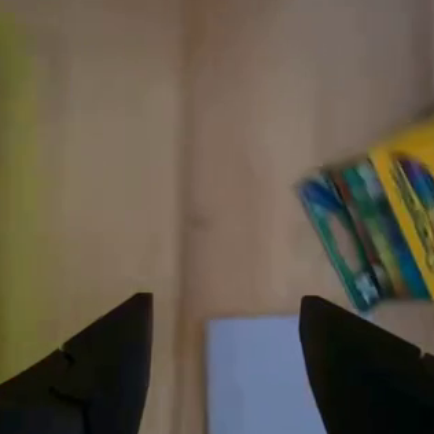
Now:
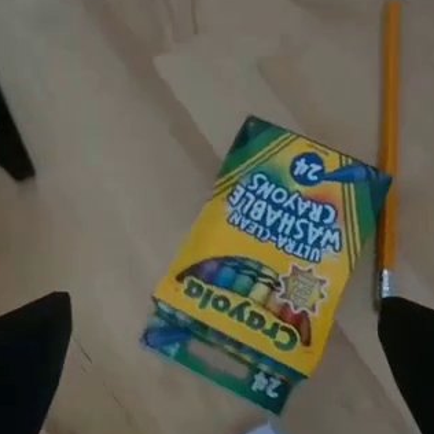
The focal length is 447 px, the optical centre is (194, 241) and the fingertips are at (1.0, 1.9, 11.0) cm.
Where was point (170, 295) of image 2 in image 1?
[381, 166]
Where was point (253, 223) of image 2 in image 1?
out of view
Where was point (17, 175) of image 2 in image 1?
out of view
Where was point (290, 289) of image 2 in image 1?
out of view
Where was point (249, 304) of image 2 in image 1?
[424, 216]
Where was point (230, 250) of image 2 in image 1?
[431, 166]
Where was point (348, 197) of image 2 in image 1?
out of view
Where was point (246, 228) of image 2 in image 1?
out of view
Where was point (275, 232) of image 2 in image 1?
out of view
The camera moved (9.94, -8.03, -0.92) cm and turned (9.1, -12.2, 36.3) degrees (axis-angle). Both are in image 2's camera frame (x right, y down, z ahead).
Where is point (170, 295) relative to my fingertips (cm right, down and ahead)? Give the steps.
In image 1: (381, 166)
Lens distortion: small
With the camera's turn undone = (381, 166) rotated by (-9.1, 12.2, -36.3) degrees = (421, 97)
Parallax in x = 421 - 170 = 251 px
Pixels from centre = 421 - 194 = 227 px
Depth = (focal length * move right - pixels from centre * move ahead) / parallax = (447 * 9.94 - 227 * (-0.92)) / 251 = (4443.18 - (-208.84)) / 251 = 4652.02 / 251 = 18.5 cm
Right of the camera = (x - centre x) * depth / focal length = (170 - 194) * 18.5 / 447 = -1.0 cm
Down from the camera = (y - centre y) * depth / focal length = (295 - 241) * 18.5 / 447 = 2.2 cm
Offset = (right, down, depth) - fingertips = (-1.0, 2.2, 18.5) - (1.0, 1.9, 11.0) = (-2.0, 0.3, 7.5) cm
Would closing now pinch that exact spot? no
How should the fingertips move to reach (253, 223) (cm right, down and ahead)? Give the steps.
In image 1: out of view, so can't triangulate
Depth ~ 20.0 cm
Right of the camera = (x - centre x) * depth / focal length = (253 - 194) * 20.0 / 447 = 2.6 cm
Down from the camera = (y - centre y) * depth / focal length = (223 - 241) * 20.0 / 447 = -0.8 cm
Offset = (right, down, depth) - fingertips = (2.6, -0.8, 20.0) - (1.0, 1.9, 11.0) = (1.6, -2.7, 9.0) cm
Would closing now pinch that exact spot? no
